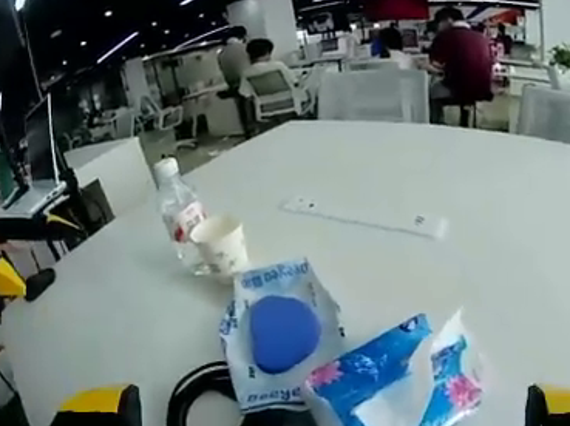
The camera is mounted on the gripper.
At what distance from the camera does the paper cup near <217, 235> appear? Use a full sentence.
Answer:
The camera sees the paper cup near <217, 235> at a depth of 43 cm.
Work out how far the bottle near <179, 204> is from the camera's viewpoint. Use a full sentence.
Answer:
The bottle near <179, 204> appears at a camera distance of 42 cm.
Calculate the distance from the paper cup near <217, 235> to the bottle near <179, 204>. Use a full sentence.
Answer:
The vector from the paper cup near <217, 235> to the bottle near <179, 204> has a length of 7 cm.
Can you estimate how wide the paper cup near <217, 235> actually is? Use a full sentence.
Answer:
To fit around the paper cup near <217, 235>, the fingers should spread 6 cm.
